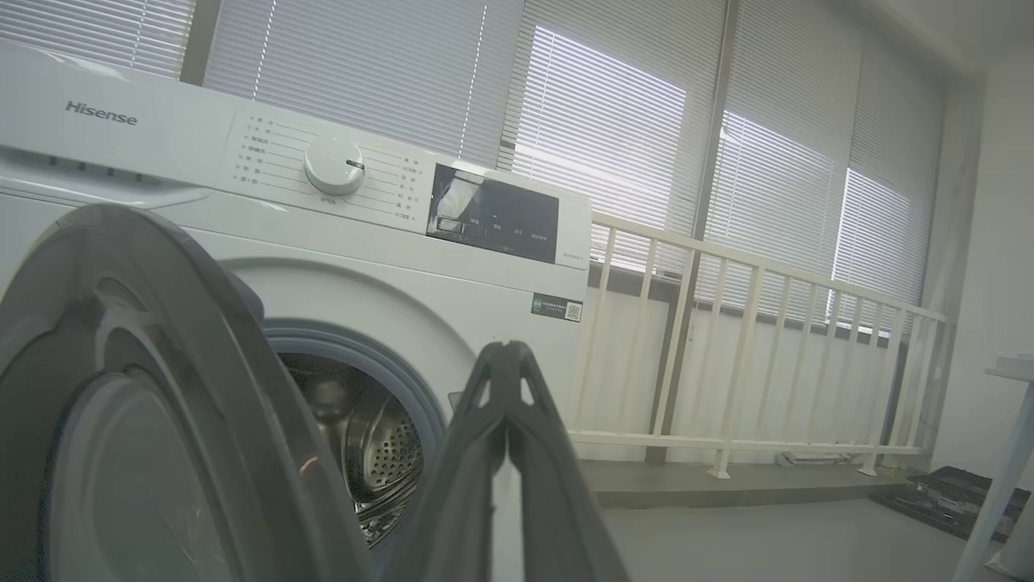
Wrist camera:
Compared with the white railing located at (830, 419), the knob located at (335, 168) sits to the left in the photo.
the depth move for the white railing located at (830, 419) to reach the knob located at (335, 168), relative to the camera, is closer
the on-screen vertical direction for getting the white railing located at (830, 419) to the knob located at (335, 168) is up
